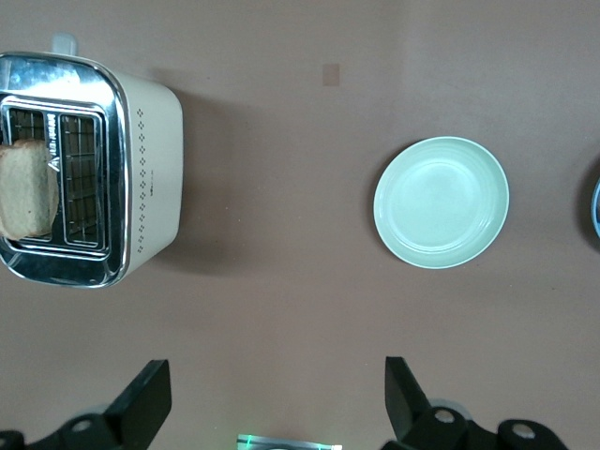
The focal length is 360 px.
<question>Say whether the toaster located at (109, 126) is less than 60 cm from the pincer tips. Write 1 for yes and 0 for no.</question>
<answer>1</answer>
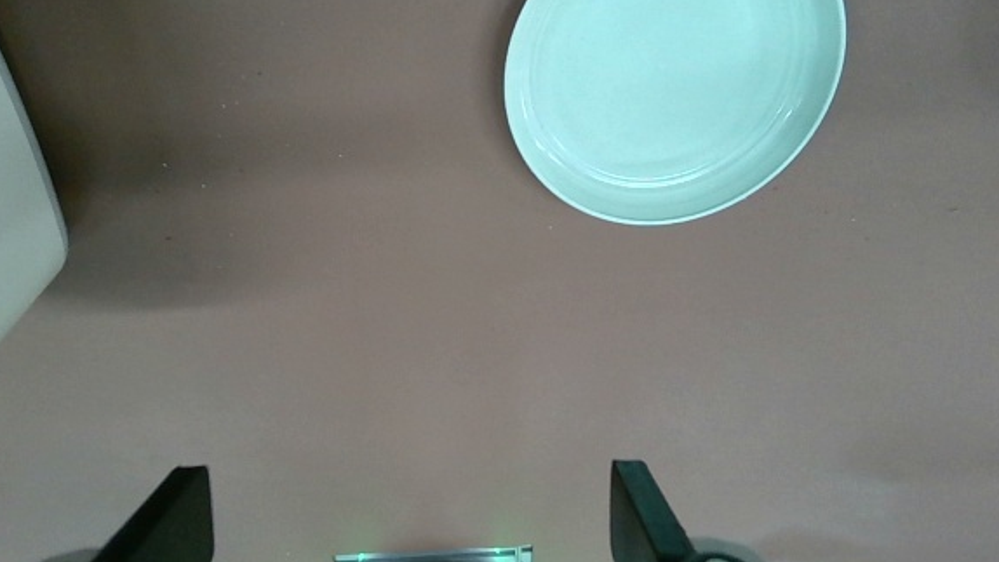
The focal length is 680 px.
<question>Say whether the pale green plate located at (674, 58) is less than 20 cm from the pincer tips. Write 1 for yes and 0 for no.</question>
<answer>0</answer>
